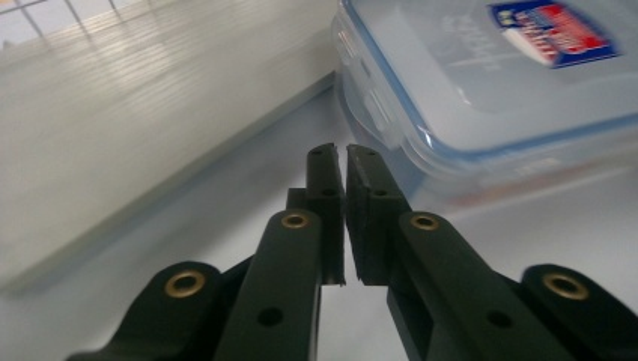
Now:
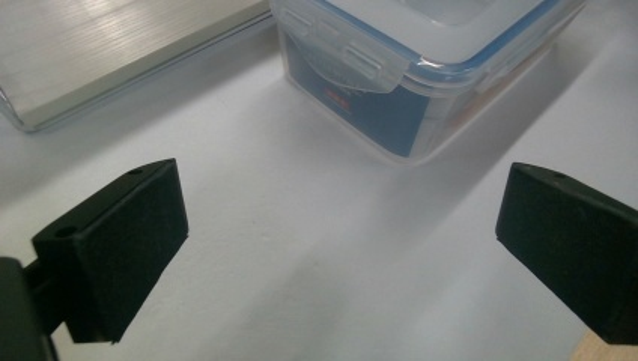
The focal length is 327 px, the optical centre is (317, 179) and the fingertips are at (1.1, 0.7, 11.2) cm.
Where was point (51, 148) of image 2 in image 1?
[42, 311]
